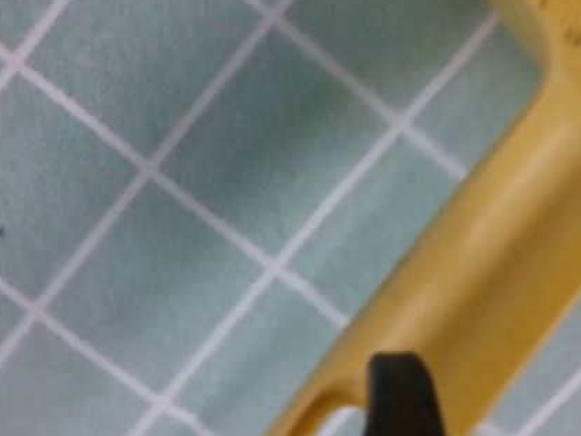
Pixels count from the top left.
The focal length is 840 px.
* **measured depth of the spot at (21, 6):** 21 cm.
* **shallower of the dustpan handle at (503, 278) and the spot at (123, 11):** The dustpan handle at (503, 278).
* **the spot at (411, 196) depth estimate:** 22 cm.
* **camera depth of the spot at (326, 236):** 22 cm.
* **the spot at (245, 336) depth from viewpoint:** 23 cm.
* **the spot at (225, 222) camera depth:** 22 cm.
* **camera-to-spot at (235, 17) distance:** 21 cm.
